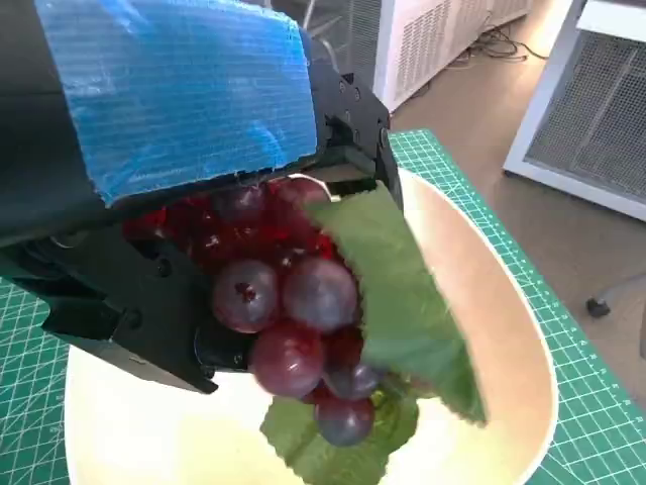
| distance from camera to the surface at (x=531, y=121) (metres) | 1.55 |
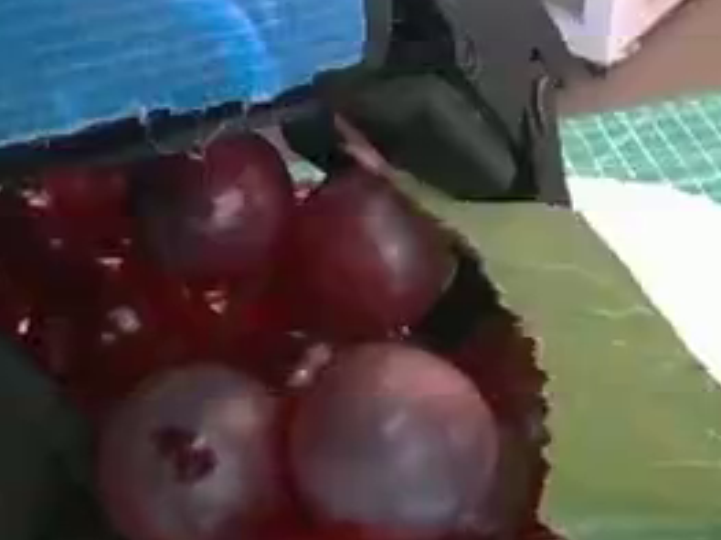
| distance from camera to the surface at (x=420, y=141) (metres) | 0.12 |
